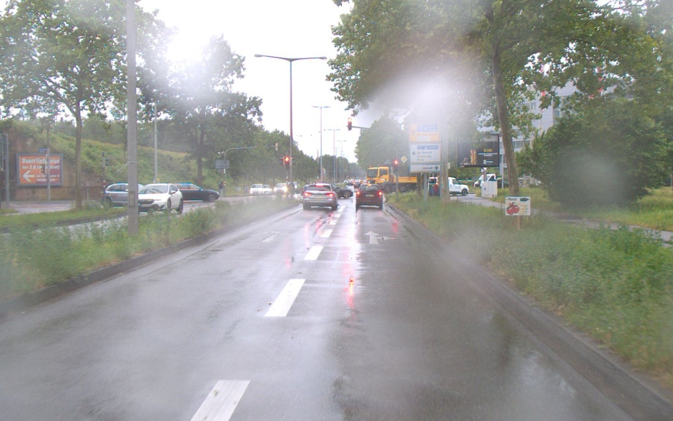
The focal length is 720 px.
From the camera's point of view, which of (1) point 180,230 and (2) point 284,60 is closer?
(1) point 180,230

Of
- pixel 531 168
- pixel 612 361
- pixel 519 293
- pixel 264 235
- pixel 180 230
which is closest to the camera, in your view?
pixel 612 361

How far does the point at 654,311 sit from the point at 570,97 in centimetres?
1067

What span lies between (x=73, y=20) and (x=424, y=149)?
844 inches

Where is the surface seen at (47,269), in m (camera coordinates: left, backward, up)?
(3.92, -10.05, -0.75)

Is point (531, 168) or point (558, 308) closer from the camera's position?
point (558, 308)

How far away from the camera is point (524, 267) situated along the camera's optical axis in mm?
9780

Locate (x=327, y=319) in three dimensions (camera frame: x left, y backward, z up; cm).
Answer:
(10, -823, -118)

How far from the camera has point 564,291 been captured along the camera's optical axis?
314 inches

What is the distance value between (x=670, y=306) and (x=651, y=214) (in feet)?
79.1

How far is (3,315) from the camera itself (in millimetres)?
8255

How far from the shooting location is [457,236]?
53.5 feet

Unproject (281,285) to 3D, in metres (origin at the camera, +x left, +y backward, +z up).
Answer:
(0.83, -10.97, -1.07)

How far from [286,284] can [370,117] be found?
34343mm

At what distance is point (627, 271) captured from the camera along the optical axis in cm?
776

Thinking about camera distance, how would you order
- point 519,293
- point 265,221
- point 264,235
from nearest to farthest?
point 519,293 → point 264,235 → point 265,221

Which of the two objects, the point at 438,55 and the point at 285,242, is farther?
the point at 438,55

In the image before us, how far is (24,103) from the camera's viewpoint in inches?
1402

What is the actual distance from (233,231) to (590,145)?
21.2 meters

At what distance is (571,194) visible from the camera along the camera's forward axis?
34.8 m

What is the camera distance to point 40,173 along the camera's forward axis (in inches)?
2665

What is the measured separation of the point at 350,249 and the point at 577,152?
16.0m

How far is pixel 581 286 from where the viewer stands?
787 centimetres
